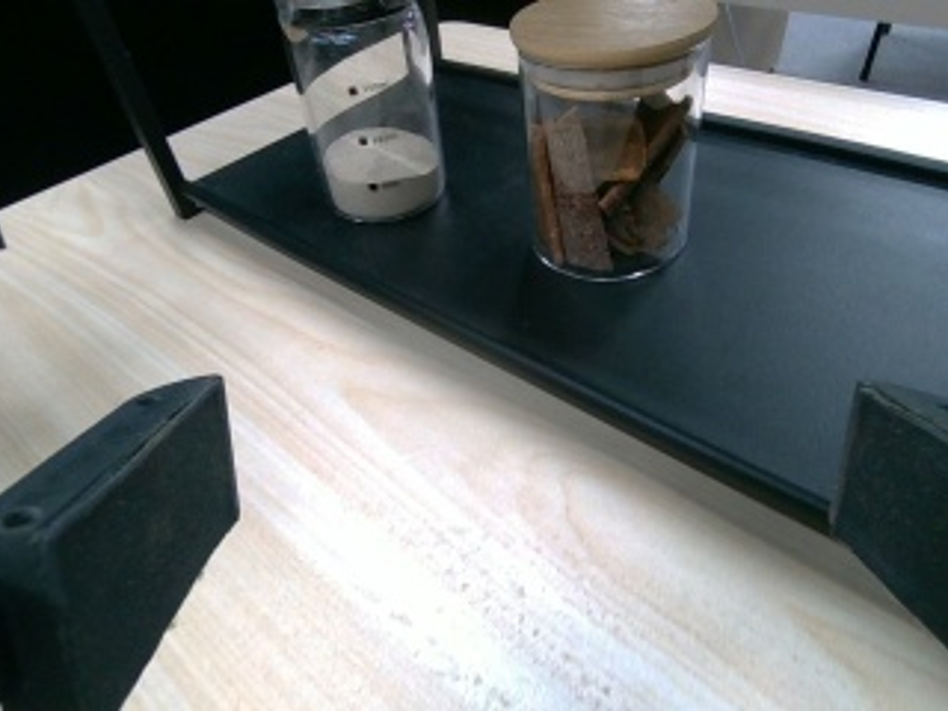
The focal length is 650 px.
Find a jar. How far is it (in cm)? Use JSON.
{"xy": [611, 51], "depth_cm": 19.1}
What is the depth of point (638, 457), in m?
0.202
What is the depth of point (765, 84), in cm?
39.5
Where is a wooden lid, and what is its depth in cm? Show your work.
Location: (570, 34)
Edge pixels: (513, 35), (706, 35)
Size in the image = 706 - 513 = 193 px
True size ~ 6.0 cm
Depth = focal length * true size / size in the image = 650 * 6.0 / 193 = 20.2 cm
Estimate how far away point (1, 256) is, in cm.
33.3
